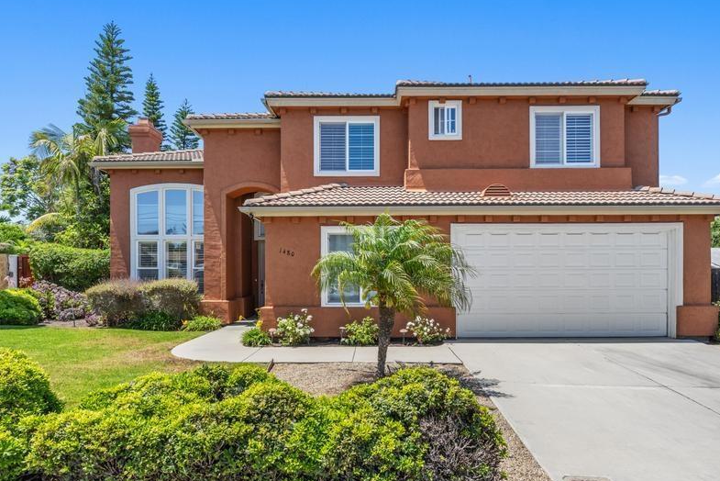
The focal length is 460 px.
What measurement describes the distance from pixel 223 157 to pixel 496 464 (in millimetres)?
12315

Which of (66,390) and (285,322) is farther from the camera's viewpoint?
(285,322)

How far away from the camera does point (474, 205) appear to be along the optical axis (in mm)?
10366

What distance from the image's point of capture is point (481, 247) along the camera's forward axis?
35.1 ft

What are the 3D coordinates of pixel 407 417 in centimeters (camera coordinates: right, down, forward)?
(39, 144, 365)

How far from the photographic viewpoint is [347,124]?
13.2 meters

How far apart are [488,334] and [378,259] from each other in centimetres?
538

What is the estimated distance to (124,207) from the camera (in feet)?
48.3

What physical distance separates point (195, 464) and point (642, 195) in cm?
1156

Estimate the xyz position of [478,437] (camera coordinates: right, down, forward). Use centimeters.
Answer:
(96, 159, 363)

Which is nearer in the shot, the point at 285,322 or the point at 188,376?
the point at 188,376

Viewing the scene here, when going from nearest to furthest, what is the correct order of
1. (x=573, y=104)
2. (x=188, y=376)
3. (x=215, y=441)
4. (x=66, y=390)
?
(x=215, y=441), (x=188, y=376), (x=66, y=390), (x=573, y=104)

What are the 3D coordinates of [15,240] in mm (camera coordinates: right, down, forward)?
(-12870, 21, 16762)

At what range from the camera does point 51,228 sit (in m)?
25.3

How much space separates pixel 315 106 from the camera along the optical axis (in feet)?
42.2

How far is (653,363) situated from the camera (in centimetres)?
837

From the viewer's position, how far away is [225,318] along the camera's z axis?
13.4 meters

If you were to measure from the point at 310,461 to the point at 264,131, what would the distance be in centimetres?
1183

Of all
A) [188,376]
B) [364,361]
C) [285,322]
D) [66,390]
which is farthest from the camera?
[285,322]

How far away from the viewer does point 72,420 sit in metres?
3.53

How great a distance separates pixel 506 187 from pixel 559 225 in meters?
1.90

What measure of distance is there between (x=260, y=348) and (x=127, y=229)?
308 inches

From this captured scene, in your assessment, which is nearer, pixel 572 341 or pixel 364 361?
pixel 364 361
